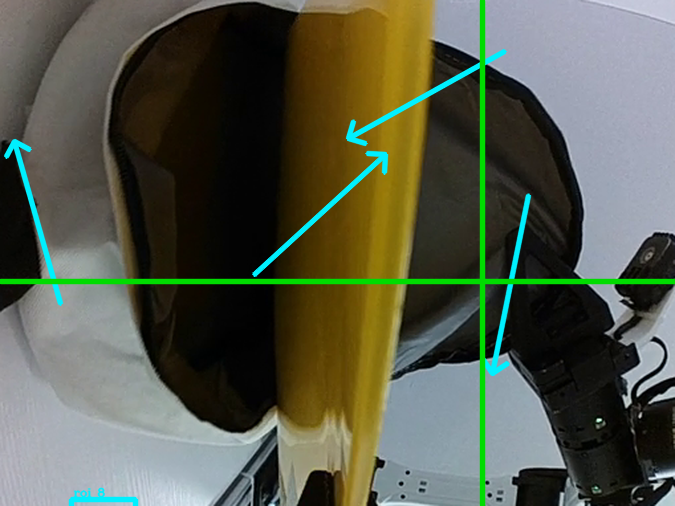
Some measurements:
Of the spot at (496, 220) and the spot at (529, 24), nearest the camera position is the spot at (496, 220).
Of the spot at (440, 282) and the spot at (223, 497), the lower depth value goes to the spot at (440, 282).
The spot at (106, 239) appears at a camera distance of 15.5 centimeters.
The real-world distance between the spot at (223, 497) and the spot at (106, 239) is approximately 41.0 centimeters.
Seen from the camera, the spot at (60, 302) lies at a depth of 15.6 centimeters.
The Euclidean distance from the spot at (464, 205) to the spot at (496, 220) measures 2.3 centimeters.
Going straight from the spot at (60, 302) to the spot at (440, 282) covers 21.8 centimeters.
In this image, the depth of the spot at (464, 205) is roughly 28.2 centimeters.
